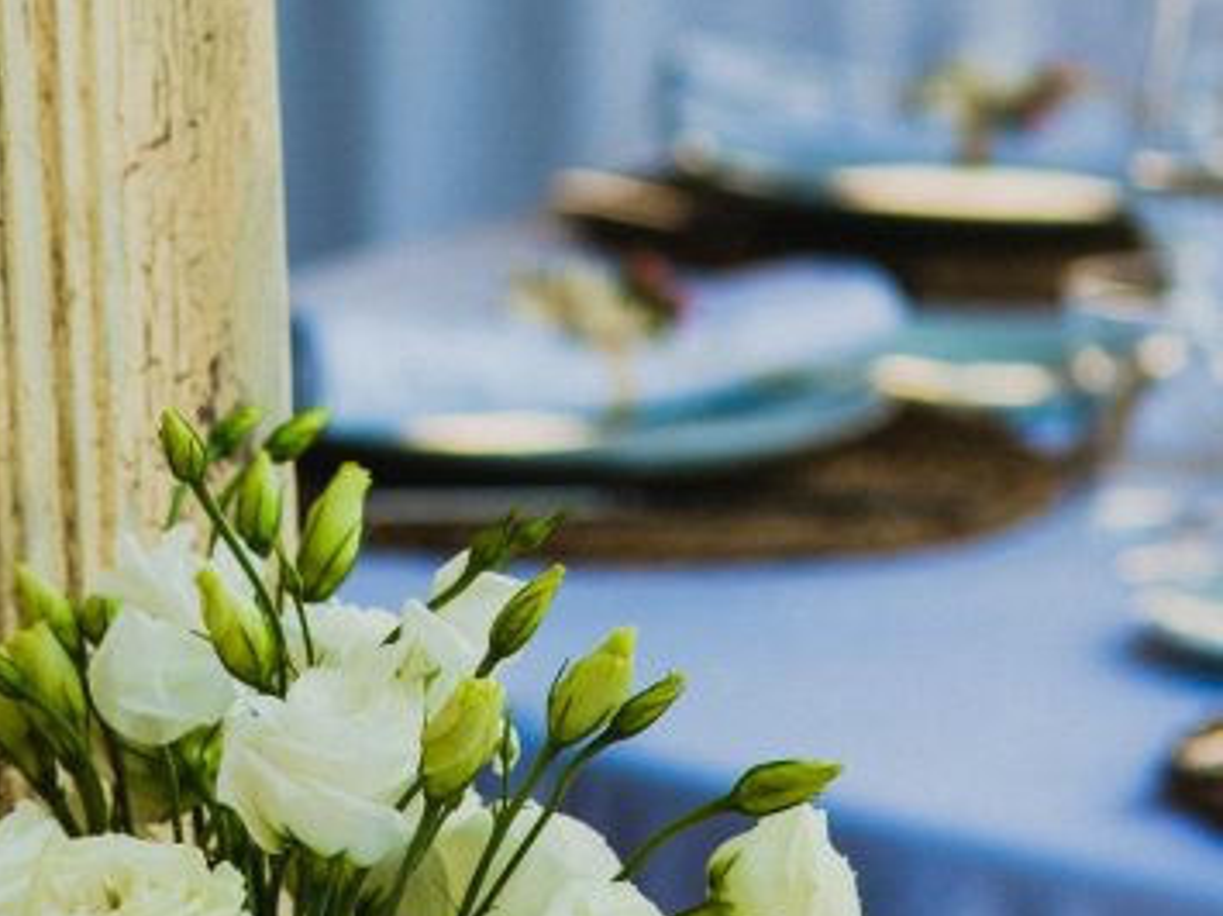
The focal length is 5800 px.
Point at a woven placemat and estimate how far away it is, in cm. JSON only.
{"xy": [759, 504], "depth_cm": 288.5}
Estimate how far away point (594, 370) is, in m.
2.967
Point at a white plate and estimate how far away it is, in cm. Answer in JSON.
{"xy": [645, 439], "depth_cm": 290.7}
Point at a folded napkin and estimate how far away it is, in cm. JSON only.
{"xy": [542, 366], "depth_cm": 296.7}
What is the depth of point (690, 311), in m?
3.023
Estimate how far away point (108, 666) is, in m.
2.036
